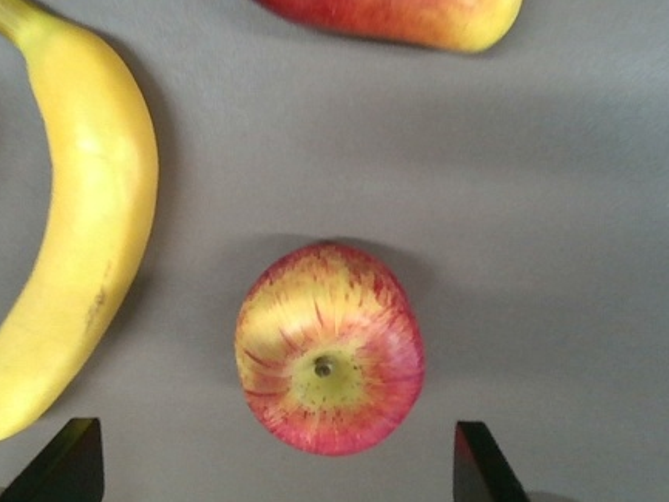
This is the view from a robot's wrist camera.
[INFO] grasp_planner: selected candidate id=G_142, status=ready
1. Work out how far the banana at <64, 251> is from the camera's viewpoint. I need it in cm. Leave out the unit.
22.3
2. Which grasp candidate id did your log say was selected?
G_142
3. Work out whether point <462, 272> or point <349, 371> is the more distant one.
point <462, 272>
4. Depth of point <434, 57> from the viewer (cm)? Leave out the unit.
23.9
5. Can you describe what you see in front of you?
A yellow banana lies along the left side of a plain grey surface, and a red and yellow apple sits near the middle. Another red and yellow fruit is partly cut off at the top edge. The dark tips of my gripper show at the bottom of the view.
6. I'd like the distance from the camera to the apple at <329, 369>. I need it in cm. Leave out the unit.
20.8
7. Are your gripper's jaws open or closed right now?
They are open, with a wide gap between them.
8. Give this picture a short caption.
Fruit on a grey surface below a gripper
